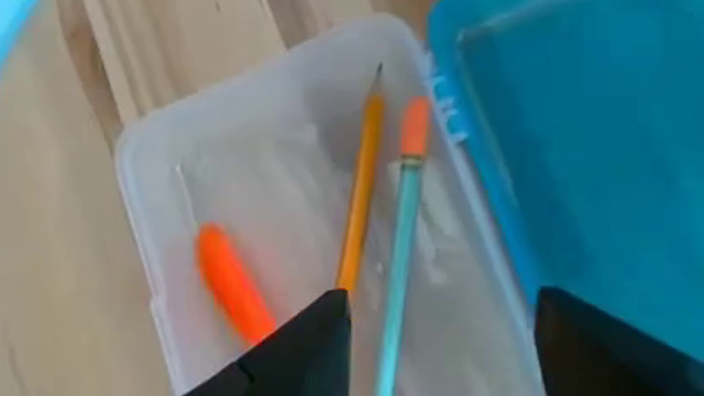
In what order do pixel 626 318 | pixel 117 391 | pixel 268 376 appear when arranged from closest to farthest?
pixel 268 376 → pixel 626 318 → pixel 117 391

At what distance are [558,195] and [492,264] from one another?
40mm

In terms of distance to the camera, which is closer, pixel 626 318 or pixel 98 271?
pixel 626 318

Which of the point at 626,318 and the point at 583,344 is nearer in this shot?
the point at 583,344

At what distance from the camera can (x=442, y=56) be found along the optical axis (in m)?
0.245

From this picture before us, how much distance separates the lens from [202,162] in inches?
10.68

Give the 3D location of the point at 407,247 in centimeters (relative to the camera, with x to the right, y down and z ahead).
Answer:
(2.4, 2.1, 24.1)

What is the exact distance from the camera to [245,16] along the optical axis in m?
0.279

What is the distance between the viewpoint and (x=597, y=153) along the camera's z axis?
22.9 centimetres

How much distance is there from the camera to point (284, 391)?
0.065 metres

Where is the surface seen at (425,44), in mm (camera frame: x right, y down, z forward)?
(34, -70, 256)

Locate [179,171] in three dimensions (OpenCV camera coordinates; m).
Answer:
(-0.080, -0.012, 0.273)

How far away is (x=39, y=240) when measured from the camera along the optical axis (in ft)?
0.940

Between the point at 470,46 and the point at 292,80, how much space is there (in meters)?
0.082

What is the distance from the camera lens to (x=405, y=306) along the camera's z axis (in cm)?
23.9

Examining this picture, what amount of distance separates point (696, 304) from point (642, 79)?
9.5cm

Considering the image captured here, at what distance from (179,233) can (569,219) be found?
17.5 cm

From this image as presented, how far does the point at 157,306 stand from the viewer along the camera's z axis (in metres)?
0.266

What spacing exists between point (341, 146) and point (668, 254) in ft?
0.476

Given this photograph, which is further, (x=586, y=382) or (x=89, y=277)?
(x=89, y=277)

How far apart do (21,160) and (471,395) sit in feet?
0.808

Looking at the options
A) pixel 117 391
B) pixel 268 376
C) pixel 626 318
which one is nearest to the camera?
pixel 268 376

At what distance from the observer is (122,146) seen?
10.12 inches
